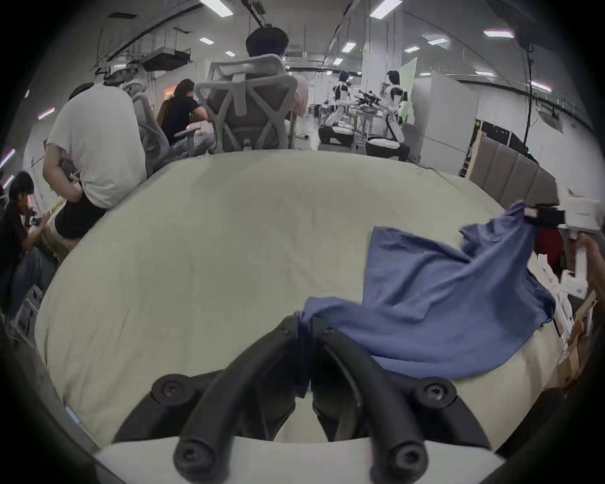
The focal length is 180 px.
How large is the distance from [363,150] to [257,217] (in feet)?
10.712

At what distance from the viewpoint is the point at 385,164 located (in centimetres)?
75.3

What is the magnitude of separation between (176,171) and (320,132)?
3.102 m

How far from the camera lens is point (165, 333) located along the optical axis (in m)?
0.182

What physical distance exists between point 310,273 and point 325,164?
539 millimetres

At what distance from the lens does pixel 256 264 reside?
11.19 inches

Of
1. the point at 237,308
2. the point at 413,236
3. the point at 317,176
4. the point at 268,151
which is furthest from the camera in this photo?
the point at 268,151

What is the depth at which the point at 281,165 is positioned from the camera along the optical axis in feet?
2.157

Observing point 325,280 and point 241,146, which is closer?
point 325,280

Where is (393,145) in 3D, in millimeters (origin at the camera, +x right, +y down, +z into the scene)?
(1395, -1505, 2282)

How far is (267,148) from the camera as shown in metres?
1.003

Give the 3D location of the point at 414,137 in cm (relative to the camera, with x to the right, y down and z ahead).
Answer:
(201.1, -190.1, 247.7)

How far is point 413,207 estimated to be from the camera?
0.450 meters

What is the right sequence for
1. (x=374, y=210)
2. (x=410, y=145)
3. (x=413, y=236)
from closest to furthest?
(x=413, y=236)
(x=374, y=210)
(x=410, y=145)

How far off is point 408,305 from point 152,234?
53.0cm

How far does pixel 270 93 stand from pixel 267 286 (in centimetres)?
87.6

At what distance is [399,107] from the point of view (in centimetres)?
193.9

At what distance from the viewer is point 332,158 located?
0.746 meters

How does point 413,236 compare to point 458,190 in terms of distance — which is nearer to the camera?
point 413,236

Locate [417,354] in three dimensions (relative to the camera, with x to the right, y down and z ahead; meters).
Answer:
(0.138, 0.136, 0.161)

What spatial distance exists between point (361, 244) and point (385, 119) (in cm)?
296.1

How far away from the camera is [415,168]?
2.578 ft

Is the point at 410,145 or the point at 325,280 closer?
the point at 325,280
